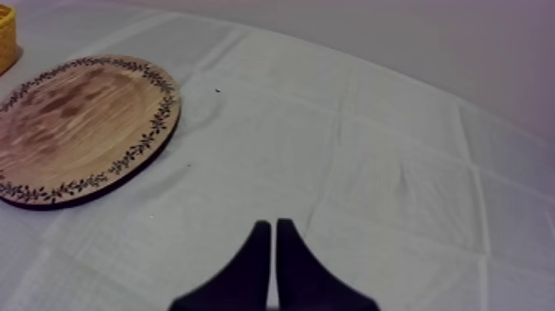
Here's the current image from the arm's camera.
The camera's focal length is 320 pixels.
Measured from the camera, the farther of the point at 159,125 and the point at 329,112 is the point at 329,112.
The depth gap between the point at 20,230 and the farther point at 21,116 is 9 centimetres.
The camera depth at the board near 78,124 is 32 centimetres.
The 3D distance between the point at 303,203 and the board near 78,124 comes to 28 centimetres.
